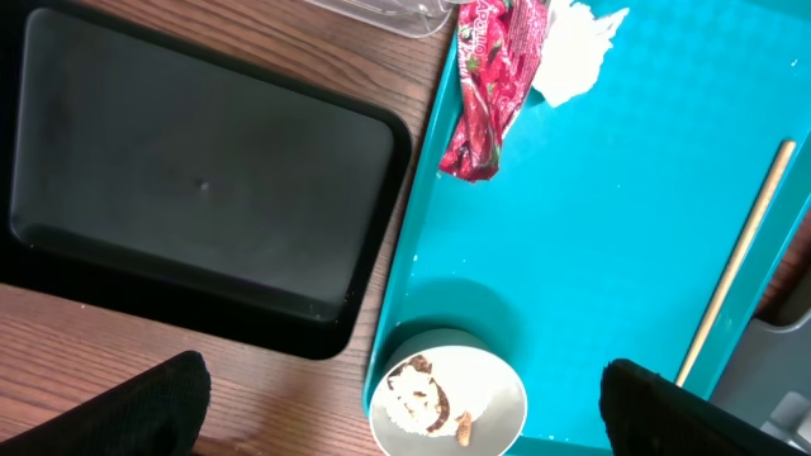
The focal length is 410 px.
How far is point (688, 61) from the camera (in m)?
0.29
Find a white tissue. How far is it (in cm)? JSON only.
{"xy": [575, 48], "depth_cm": 25.5}
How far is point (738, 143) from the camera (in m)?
0.31
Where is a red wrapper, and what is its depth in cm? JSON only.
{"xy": [502, 24], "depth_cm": 25.3}
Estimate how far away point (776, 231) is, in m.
0.33
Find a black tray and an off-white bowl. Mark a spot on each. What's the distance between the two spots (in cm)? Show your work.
Black tray: at (200, 175), depth ≈ 29.5 cm
Off-white bowl: at (446, 346), depth ≈ 30.8 cm
Offset in the image plane ≈ 21.8 cm
Depth offset = 30.8 − 29.5 = 1.3 cm
Straight-line distance = √(offset in the image plane² + depth offset²) = √(21.8² + 1.3²) = 21.8 cm
